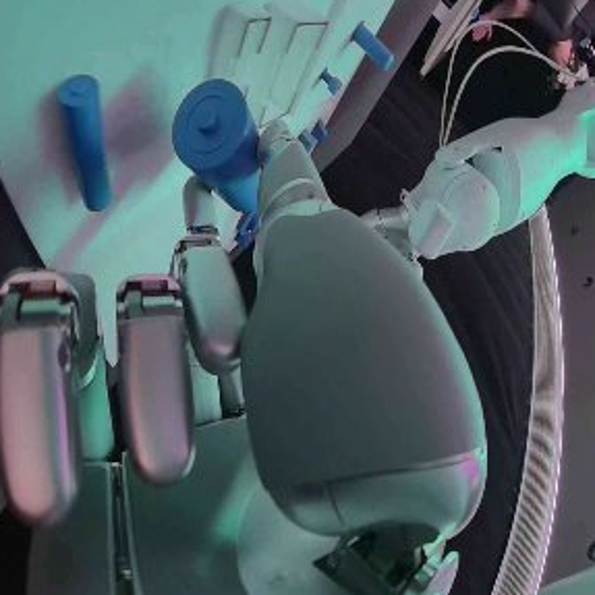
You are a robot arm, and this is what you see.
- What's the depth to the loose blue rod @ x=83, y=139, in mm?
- 71 millimetres
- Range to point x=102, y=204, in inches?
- 3.9 inches
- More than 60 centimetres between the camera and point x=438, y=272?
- yes
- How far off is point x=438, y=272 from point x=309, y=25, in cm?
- 139.6 centimetres
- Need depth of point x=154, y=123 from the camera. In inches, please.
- 4.5 inches
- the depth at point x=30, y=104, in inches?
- 2.1 inches
